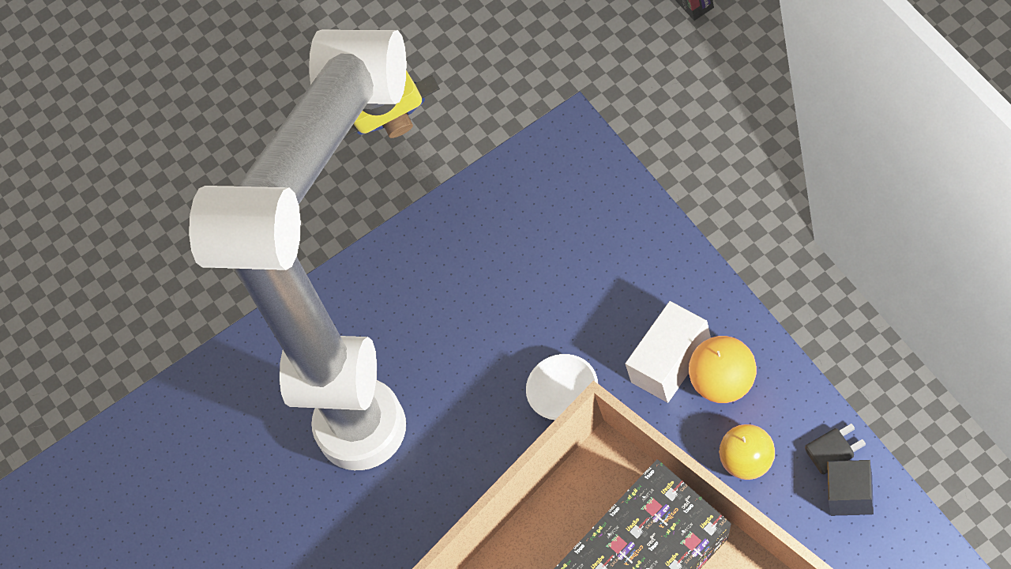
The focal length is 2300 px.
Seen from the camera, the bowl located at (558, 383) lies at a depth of 2.6 m.
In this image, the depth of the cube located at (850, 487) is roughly 2.4 m.
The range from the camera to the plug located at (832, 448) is 2.5 m.
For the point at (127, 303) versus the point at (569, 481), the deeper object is the point at (127, 303).
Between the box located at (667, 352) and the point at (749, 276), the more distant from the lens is the point at (749, 276).
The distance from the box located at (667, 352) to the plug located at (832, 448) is 0.2 m.
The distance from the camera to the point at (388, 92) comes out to 2.4 m.
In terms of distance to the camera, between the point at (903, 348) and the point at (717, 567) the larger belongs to the point at (903, 348).
